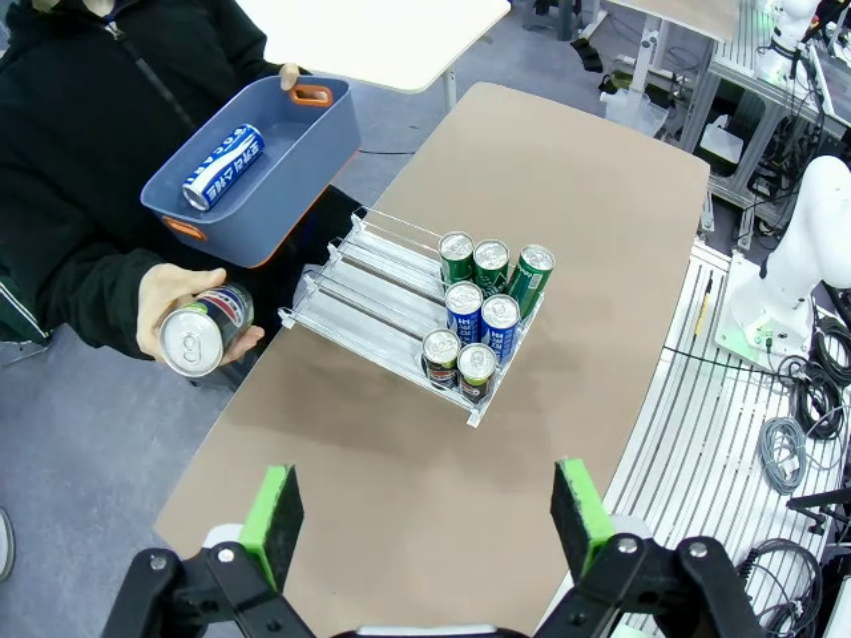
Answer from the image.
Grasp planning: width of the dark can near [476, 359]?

Around 5 centimetres

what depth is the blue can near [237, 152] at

Around 61 centimetres

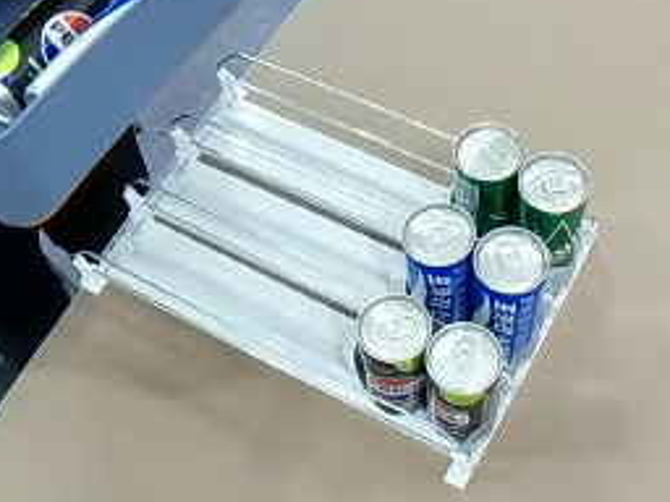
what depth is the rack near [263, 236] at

Around 82 centimetres

